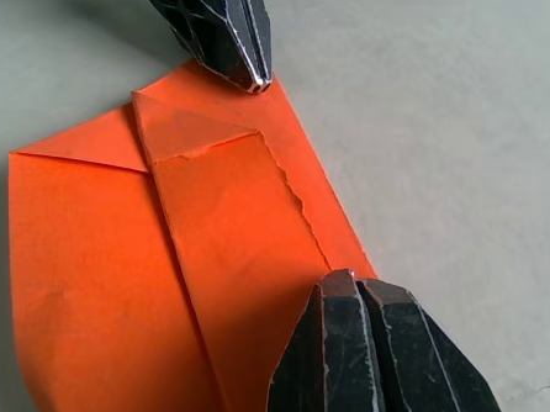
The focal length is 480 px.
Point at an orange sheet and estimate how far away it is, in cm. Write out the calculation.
Location: (178, 223)
Opposite edges: (18, 353), (349, 226)
Size in pixels = √((349 − 18)² + (353 − 226)²) = 355 px
True size ≈ 7.4 cm
Depth = focal length × true size ÷ size in pixels = 480 × 7.4 ÷ 355 = 10.0 cm
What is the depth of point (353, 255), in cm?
11.4
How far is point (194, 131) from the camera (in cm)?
13.0
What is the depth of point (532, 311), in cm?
11.0
